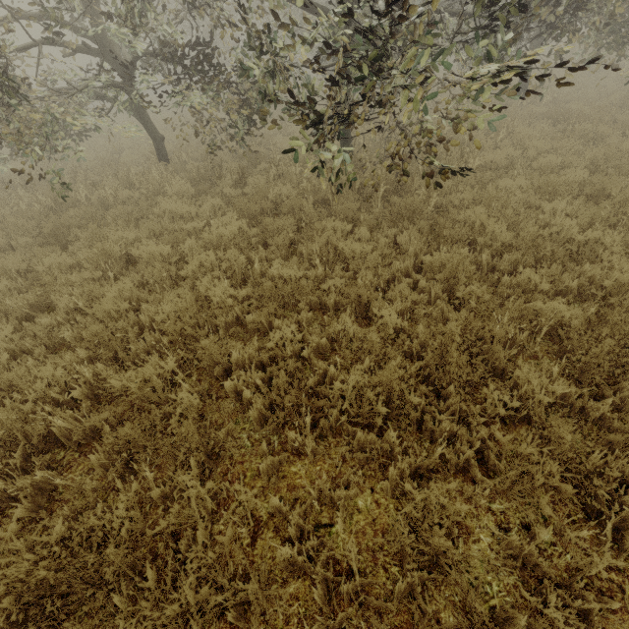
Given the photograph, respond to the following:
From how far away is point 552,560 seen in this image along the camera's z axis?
2357 mm

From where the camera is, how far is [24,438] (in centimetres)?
329

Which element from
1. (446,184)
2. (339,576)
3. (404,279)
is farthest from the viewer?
(446,184)

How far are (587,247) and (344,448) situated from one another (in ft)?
17.6

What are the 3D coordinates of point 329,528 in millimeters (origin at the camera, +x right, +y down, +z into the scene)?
(128, 1803, 2652)

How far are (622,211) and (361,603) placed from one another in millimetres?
7372

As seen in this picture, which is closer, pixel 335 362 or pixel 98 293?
pixel 335 362

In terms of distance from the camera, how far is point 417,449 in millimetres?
2777

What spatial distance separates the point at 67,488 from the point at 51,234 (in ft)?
20.7

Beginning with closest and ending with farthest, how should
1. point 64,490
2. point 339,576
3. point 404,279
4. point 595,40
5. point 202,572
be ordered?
point 202,572 → point 339,576 → point 64,490 → point 404,279 → point 595,40

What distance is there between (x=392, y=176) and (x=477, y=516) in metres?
6.54

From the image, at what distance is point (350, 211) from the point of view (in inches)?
244

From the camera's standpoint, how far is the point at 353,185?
7273mm

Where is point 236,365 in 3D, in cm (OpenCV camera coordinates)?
(-96, 62, 385)

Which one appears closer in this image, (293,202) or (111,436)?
(111,436)

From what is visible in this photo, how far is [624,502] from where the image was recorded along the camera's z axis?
2359mm

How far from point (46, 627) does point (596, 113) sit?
1608 cm

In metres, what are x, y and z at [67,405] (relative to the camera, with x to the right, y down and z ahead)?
(-3.03, 1.11, 3.85)

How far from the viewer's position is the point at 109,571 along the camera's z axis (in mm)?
2162

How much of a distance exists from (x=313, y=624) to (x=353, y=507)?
0.81 metres

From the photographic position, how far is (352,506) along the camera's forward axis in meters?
2.76

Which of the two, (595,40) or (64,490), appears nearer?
(64,490)

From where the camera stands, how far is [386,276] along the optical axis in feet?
15.2
